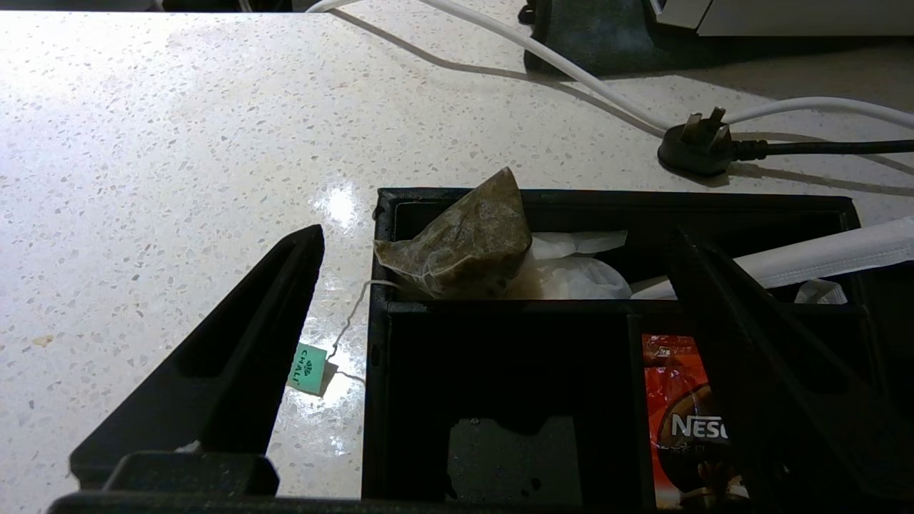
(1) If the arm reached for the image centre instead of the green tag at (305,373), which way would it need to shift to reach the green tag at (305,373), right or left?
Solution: left
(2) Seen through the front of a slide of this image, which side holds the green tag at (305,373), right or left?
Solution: left
